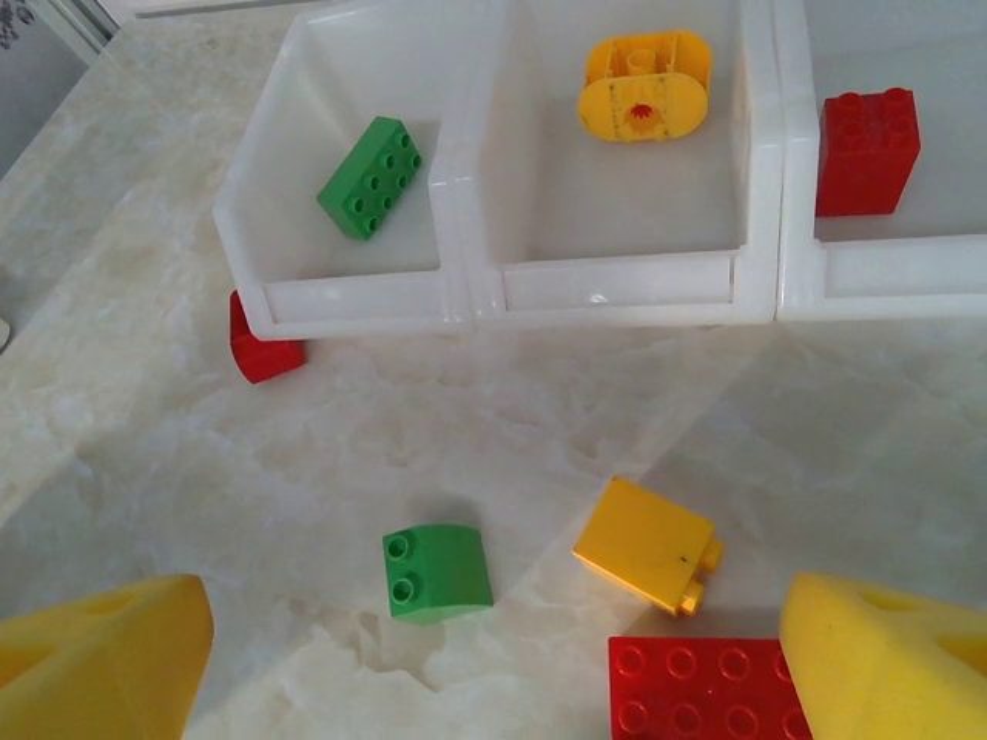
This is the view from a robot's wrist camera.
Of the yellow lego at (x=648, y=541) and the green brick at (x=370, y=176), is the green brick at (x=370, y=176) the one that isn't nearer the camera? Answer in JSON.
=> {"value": "yes"}
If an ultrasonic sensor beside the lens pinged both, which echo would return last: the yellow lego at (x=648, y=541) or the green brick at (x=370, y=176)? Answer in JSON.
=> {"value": "the green brick"}
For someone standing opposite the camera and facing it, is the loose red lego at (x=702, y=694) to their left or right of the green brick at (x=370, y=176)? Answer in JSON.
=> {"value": "left"}
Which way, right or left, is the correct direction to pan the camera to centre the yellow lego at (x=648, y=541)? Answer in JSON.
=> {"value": "right"}
